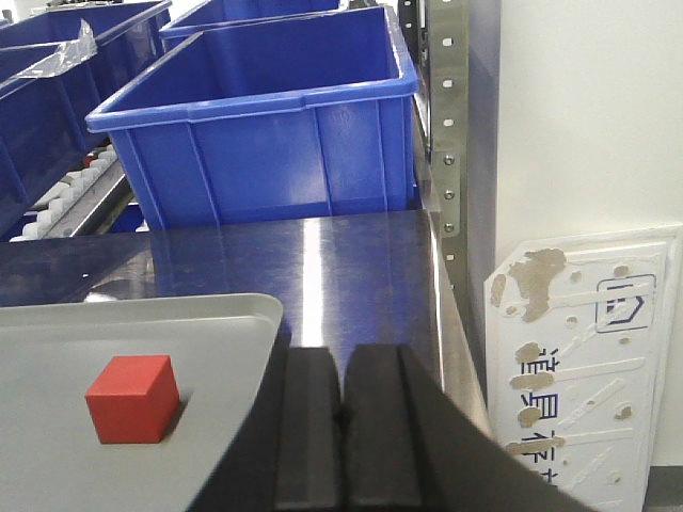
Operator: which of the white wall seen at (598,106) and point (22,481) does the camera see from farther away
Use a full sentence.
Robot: Of the white wall seen at (598,106) and point (22,481), the one with the larger depth is the white wall seen at (598,106).
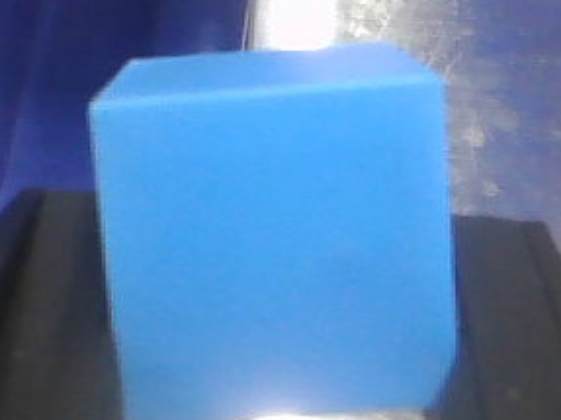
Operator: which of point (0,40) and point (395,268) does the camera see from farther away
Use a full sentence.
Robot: Of point (0,40) and point (395,268), the one with the larger depth is point (0,40).
